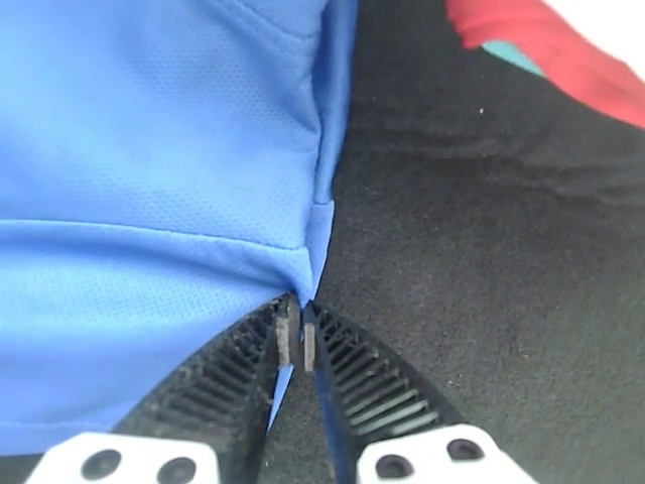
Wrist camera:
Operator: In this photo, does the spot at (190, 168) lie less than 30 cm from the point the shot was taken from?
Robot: Yep.
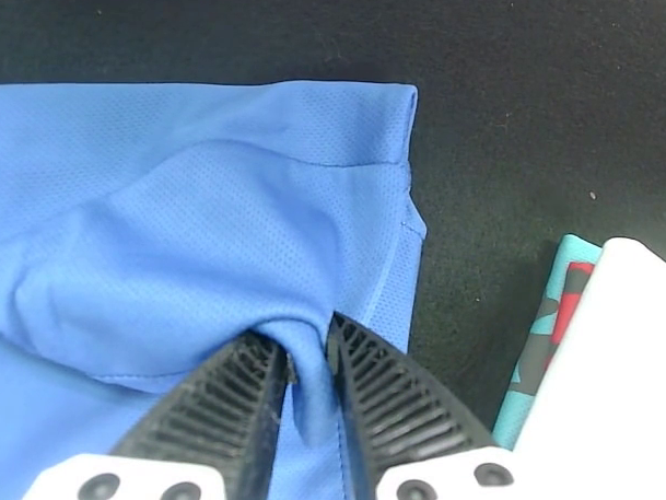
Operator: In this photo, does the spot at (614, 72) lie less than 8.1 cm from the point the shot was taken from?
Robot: Nope.
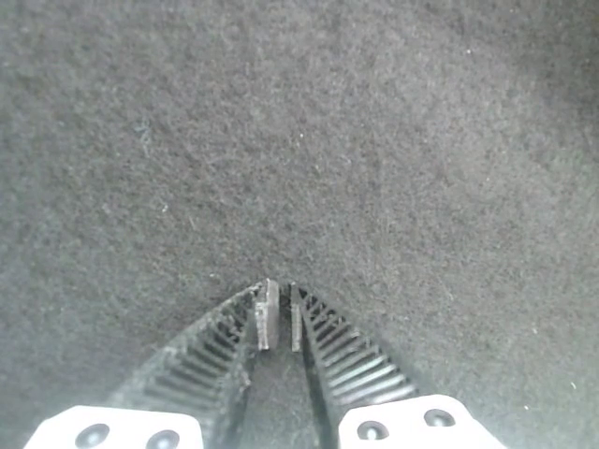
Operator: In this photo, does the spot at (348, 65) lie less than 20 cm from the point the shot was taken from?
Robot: Yep.
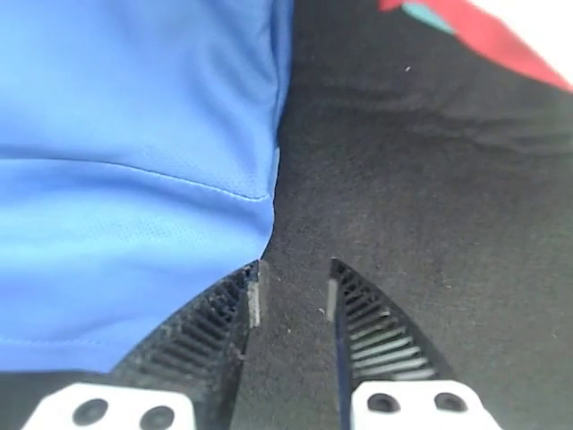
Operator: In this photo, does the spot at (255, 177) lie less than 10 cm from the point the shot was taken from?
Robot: Nope.
